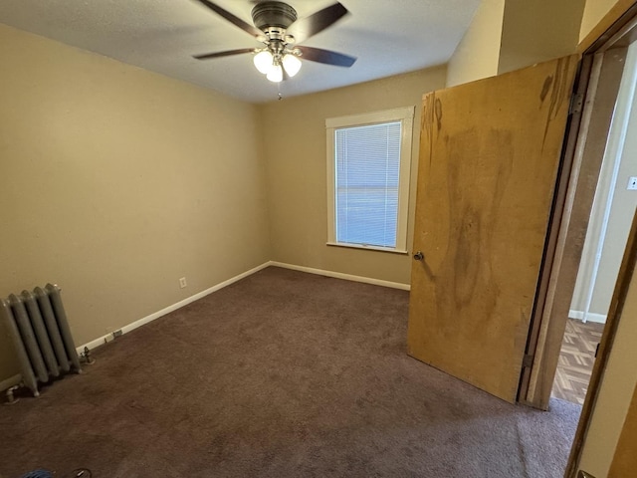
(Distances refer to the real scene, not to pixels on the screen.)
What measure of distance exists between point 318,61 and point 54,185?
2247 mm

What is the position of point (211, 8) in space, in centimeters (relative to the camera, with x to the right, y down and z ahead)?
(-53, -114, 130)

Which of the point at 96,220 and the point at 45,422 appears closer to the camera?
the point at 45,422

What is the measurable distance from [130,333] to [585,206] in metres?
3.64

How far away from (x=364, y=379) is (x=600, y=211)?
2543 mm

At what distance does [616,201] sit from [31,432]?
460 cm

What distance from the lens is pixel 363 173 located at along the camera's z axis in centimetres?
338

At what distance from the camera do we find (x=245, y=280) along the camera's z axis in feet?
12.6

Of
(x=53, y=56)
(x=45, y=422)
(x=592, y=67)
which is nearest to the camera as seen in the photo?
(x=592, y=67)

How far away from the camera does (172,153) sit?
286cm

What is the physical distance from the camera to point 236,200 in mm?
3699

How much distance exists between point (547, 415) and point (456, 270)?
0.99 meters

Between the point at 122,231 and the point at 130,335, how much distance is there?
39.7 inches

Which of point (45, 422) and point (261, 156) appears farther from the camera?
point (261, 156)

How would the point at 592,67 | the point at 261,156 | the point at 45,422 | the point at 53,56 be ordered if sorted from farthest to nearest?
the point at 261,156 > the point at 53,56 > the point at 45,422 > the point at 592,67

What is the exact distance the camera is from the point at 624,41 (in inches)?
45.8

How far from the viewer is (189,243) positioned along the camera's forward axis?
124 inches

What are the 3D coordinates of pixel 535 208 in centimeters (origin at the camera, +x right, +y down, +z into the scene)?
(119, -17, 145)

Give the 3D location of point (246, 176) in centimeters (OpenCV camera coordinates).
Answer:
(-104, -90, 381)

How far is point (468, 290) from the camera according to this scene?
1.76 meters

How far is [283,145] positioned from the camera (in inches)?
152

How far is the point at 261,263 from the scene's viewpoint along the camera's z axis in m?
4.28
